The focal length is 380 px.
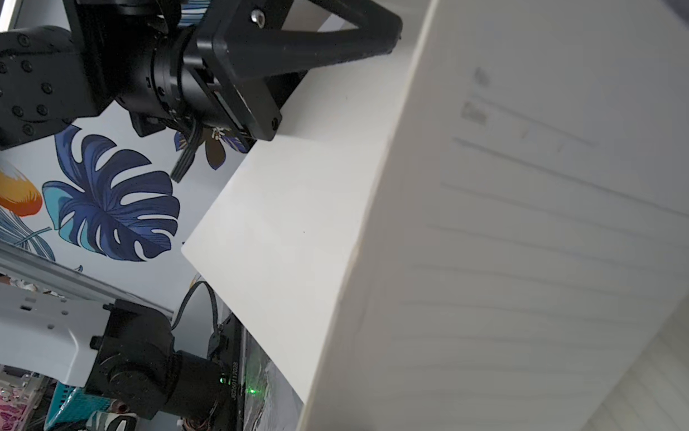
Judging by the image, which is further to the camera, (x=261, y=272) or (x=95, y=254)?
(x=95, y=254)

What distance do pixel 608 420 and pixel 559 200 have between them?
11.8cm

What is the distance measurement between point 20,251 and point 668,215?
815 mm

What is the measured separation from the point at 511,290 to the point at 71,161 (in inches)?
25.72

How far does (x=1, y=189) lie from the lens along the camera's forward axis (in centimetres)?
54.9

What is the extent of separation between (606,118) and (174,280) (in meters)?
0.737

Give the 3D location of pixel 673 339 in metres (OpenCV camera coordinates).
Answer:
(0.134, 0.048, 0.160)

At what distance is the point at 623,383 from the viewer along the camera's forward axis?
0.536ft

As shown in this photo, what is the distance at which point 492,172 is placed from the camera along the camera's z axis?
8.6 cm

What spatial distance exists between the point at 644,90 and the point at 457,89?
63 mm

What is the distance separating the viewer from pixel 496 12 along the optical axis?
73mm

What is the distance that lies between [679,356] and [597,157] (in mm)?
109

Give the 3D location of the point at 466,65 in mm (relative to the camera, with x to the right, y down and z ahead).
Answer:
(22, -25, 73)

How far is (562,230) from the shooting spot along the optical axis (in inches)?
4.14

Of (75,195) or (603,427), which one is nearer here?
(603,427)

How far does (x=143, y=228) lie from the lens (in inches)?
25.01

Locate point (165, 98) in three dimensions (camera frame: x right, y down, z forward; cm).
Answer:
(-11.6, -6.9, 24.1)

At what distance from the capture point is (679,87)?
111 millimetres

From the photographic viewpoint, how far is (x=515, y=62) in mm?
79

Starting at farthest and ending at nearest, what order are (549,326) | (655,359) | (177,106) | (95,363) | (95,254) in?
(95,254) → (95,363) → (177,106) → (655,359) → (549,326)

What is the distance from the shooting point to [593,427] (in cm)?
16.3

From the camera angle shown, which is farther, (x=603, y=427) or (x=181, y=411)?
(x=181, y=411)

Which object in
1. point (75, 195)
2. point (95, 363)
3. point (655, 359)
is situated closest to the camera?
point (655, 359)
